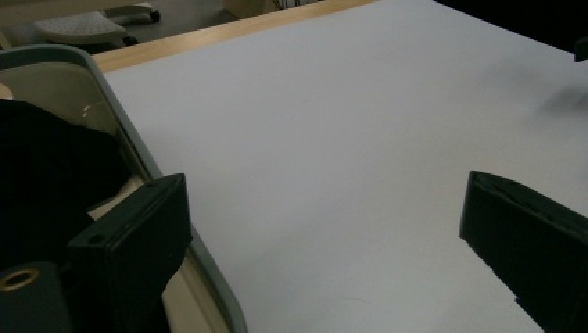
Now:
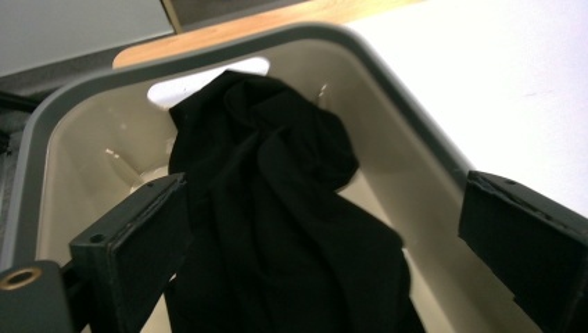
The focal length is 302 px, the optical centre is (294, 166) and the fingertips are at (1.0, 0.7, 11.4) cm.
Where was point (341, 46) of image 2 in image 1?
[80, 66]
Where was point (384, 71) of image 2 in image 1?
[101, 84]
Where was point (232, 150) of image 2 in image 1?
out of view
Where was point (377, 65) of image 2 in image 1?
[98, 79]
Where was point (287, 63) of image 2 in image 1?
[31, 86]
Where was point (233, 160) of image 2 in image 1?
out of view
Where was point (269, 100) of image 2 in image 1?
[11, 121]
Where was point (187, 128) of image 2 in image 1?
out of view
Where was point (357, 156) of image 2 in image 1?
[128, 166]
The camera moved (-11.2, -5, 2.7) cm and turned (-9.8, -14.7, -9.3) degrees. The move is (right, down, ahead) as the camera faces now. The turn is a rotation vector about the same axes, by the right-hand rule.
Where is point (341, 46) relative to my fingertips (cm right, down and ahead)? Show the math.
Match in image 1: (80, 66)
Lens distortion: small
With the camera's turn undone = (80, 66) rotated by (9.8, 14.7, 9.3) degrees = (190, -4)
Disparity in x = 190 - 341 = -151 px
Pixels from centre = 190 - 294 = -104 px
Depth = (focal length · move right - pixels from centre · move ahead) / disparity = (302 · (-11.2) - (-104) · 2.7) / (-151) = (-3382.4 - (-280.8)) / (-151) = -3101.6 / (-151) = 20.5 cm
Right of the camera = (x - centre x) · depth / focal length = (341 - 294) · 20.5 / 302 = 3.2 cm
Down from the camera = (y - centre y) · depth / focal length = (46 - 166) · 20.5 / 302 = -8.1 cm
From the fingertips = (right, down, depth) - fingertips = (3.2, -8.1, 20.5) - (1.0, 0.7, 11.4) = (2.2, -8.8, 9.1) cm
If I closed now, would that point be between the fingertips? no
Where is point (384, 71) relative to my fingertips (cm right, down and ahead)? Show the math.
Match in image 1: (101, 84)
Lens distortion: small
With the camera's turn undone = (101, 84) rotated by (9.8, 14.7, 9.3) degrees = (206, 15)
Disparity in x = 206 - 384 = -178 px
Pixels from centre = 206 - 294 = -88 px
Depth = (focal length · move right - pixels from centre · move ahead) / disparity = (302 · (-11.2) - (-88) · 2.7) / (-178) = (-3382.4 - (-237.6)) / (-178) = -3144.8 / (-178) = 17.7 cm
Right of the camera = (x - centre x) · depth / focal length = (384 - 294) · 17.7 / 302 = 5.3 cm
Down from the camera = (y - centre y) · depth / focal length = (71 - 166) · 17.7 / 302 = -5.6 cm
From the fingertips = (right, down, depth) - fingertips = (5.3, -5.6, 17.7) - (1.0, 0.7, 11.4) = (4.3, -6.3, 6.3) cm
If I closed now, would that point be between the fingertips? no
